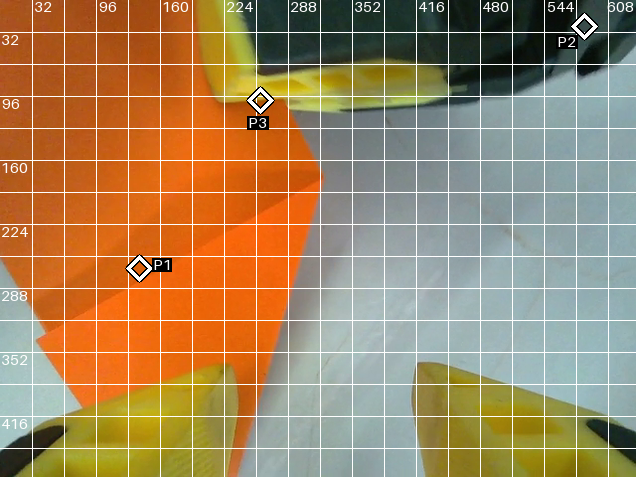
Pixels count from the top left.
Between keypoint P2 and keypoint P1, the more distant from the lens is keypoint P1.
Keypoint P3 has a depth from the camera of 10.8cm.
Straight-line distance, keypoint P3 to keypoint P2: 7.5cm.
